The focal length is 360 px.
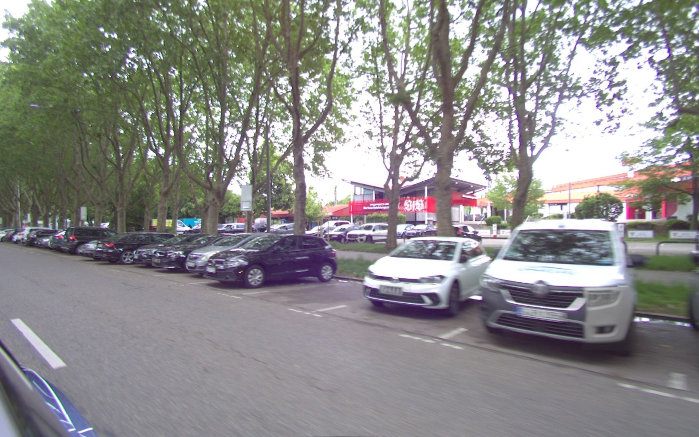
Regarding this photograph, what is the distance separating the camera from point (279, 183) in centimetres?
5901

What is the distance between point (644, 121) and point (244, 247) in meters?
32.2

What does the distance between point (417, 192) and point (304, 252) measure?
38.7m

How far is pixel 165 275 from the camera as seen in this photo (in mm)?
12141

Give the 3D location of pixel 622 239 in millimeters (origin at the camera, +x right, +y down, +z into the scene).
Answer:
(3951, 301, 5165)

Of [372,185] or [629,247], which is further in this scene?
[372,185]

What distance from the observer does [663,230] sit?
100ft

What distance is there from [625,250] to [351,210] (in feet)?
156

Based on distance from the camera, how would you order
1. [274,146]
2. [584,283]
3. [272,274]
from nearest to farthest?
1. [584,283]
2. [272,274]
3. [274,146]

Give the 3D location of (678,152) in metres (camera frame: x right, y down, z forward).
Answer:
(27.66, -5.16, 30.00)

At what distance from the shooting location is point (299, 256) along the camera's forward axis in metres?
10.4

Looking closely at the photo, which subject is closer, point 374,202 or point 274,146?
point 274,146

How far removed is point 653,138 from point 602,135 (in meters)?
12.8

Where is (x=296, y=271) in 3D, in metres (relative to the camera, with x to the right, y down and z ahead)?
(-1.34, 1.49, 10.28)

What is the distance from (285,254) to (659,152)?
98.6 ft

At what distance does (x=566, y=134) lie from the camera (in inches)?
854

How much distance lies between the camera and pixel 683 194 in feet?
93.7

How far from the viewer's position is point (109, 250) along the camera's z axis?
15.3m

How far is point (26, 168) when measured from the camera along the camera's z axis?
4059 centimetres

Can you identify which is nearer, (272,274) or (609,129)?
(272,274)

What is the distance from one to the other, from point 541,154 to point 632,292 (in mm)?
13619

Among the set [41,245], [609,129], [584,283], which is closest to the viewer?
[584,283]

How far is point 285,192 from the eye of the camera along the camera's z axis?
198ft
